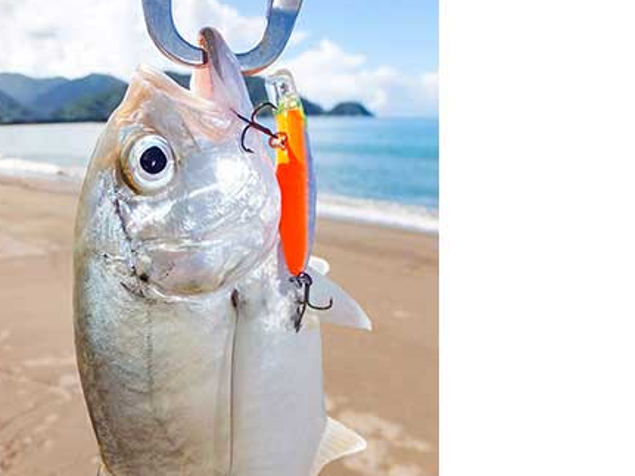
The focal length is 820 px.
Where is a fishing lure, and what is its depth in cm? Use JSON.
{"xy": [295, 182], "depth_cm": 24.1}
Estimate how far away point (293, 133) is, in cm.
23.9
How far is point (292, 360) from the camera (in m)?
0.250
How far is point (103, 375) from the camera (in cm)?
24.3
